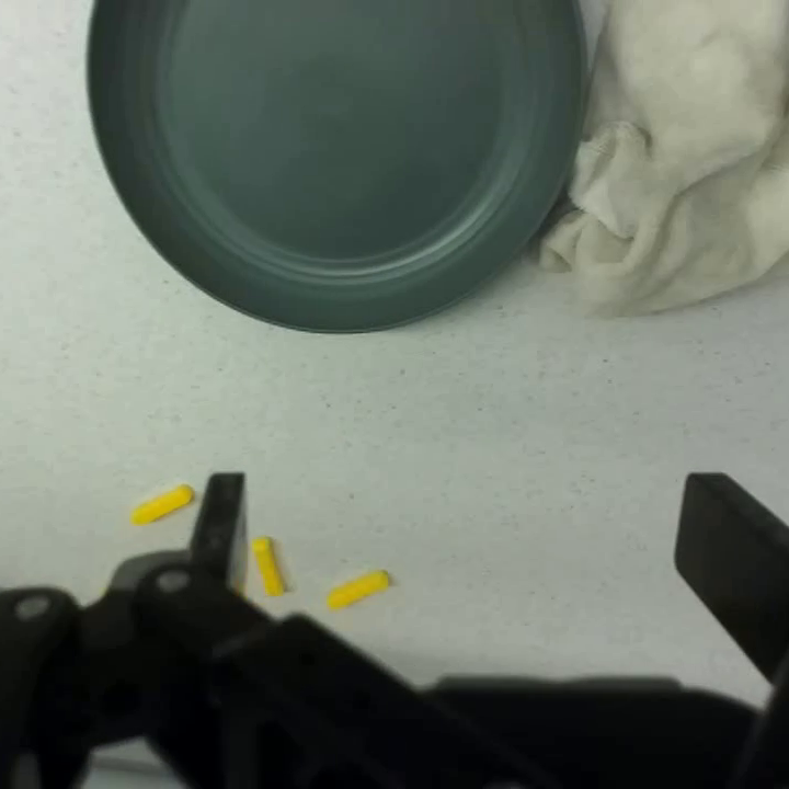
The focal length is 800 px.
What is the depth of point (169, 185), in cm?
46.7
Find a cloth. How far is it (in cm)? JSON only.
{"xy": [745, 166], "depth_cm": 42.3}
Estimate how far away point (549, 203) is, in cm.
42.0
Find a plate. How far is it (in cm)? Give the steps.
Location: (336, 135)
Opposite edges: (106, 166), (570, 166)
Size in the image = 570 - 106 = 464 px
Real size ~ 24.9 cm
Distance = focal length * real size / size in the image = 800 * 24.9 / 464 = 42.9 cm
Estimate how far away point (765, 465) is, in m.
0.520
